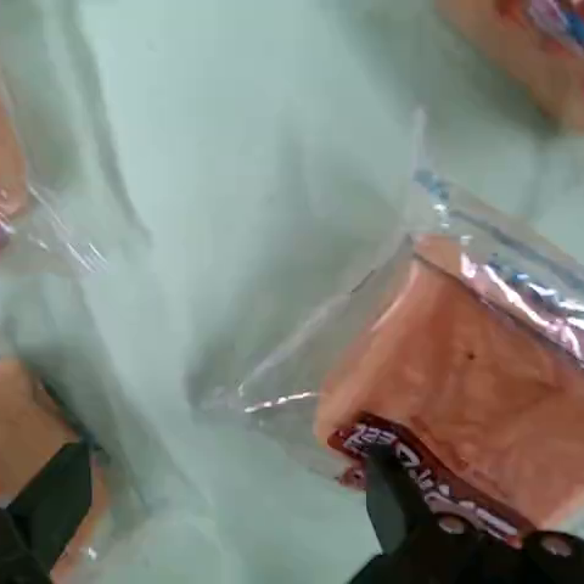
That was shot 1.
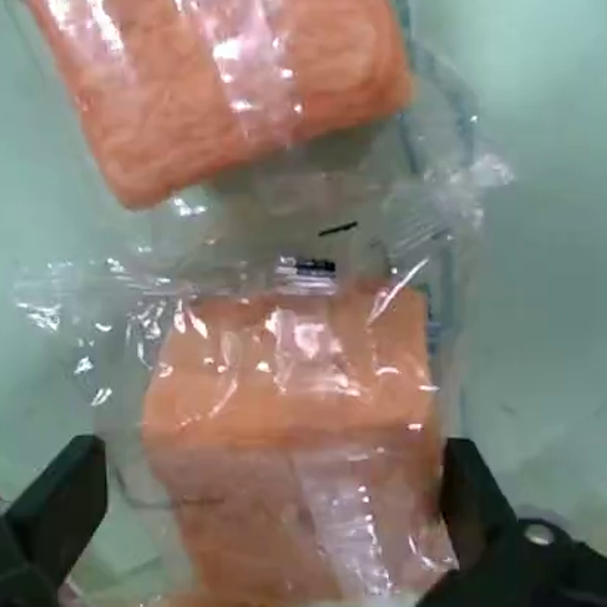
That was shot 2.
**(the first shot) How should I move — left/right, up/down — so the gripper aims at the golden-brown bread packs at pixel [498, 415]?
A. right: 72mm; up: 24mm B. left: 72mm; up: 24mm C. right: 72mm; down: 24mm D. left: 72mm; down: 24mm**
A

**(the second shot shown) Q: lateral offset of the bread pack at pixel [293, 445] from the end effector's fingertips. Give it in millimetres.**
right: 6mm

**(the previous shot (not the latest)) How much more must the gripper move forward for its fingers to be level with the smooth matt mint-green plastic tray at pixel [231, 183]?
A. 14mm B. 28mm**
B

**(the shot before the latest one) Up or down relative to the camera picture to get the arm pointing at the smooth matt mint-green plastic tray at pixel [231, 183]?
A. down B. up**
B

